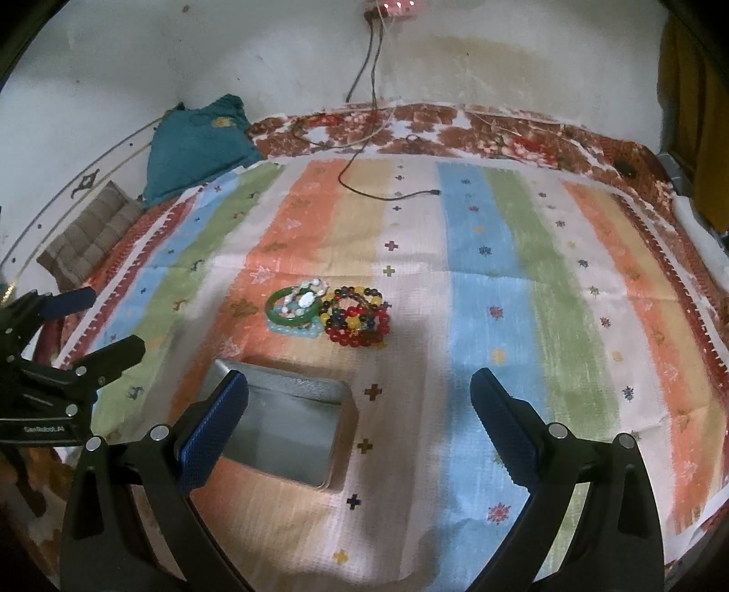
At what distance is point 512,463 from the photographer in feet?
0.226

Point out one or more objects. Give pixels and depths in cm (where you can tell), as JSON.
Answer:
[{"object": "teal cushion", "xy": [195, 146], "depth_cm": 69.5}, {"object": "green bangle", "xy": [291, 310]}, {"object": "black charging cable", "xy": [387, 199]}, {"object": "empty metal tin", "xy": [291, 437], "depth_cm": 24.9}, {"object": "striped mat", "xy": [501, 283], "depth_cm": 34.5}]

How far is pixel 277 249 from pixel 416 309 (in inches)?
9.83

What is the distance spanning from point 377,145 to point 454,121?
0.280 m

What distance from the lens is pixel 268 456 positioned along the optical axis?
9.33 inches

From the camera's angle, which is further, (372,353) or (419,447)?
(372,353)

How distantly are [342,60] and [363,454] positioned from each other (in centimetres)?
109.1

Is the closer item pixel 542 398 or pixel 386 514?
pixel 386 514

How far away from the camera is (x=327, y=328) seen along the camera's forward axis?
33.7cm

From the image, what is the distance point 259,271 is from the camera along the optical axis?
41.2 cm

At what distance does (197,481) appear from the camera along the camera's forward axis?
6.1 cm

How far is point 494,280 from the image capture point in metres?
0.347

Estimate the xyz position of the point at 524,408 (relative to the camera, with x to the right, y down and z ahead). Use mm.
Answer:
(54, 37, 78)

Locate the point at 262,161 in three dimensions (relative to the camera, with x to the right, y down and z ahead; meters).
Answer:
(-0.298, -0.402, 0.721)

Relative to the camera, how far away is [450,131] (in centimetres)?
70.7

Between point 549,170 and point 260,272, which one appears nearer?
point 260,272

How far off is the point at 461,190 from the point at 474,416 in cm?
44.1

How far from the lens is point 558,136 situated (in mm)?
638
